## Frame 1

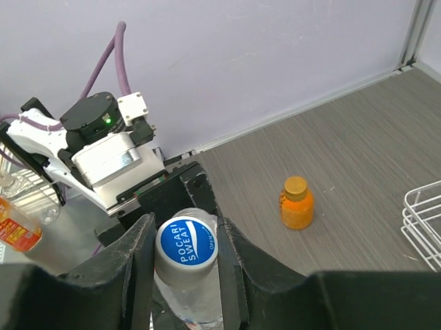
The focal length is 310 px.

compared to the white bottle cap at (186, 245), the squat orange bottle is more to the right in this shot.
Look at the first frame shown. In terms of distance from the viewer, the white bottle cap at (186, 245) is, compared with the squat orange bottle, closer.
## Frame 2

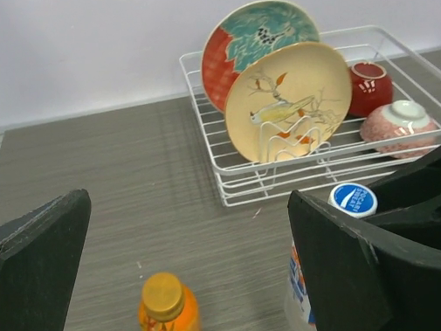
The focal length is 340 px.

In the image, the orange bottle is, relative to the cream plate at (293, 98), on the left.
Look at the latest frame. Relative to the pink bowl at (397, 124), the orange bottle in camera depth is closer.
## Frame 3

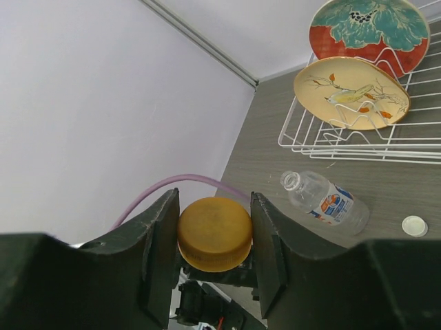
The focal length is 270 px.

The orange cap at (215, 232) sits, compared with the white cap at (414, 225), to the left in the photo.
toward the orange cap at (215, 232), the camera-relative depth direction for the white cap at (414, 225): closer
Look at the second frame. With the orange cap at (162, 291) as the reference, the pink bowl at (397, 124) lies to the right in the picture.
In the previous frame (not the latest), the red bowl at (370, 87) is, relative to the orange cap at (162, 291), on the right.
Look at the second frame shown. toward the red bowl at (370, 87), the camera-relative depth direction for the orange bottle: farther
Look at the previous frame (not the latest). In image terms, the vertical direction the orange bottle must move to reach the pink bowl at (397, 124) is up.
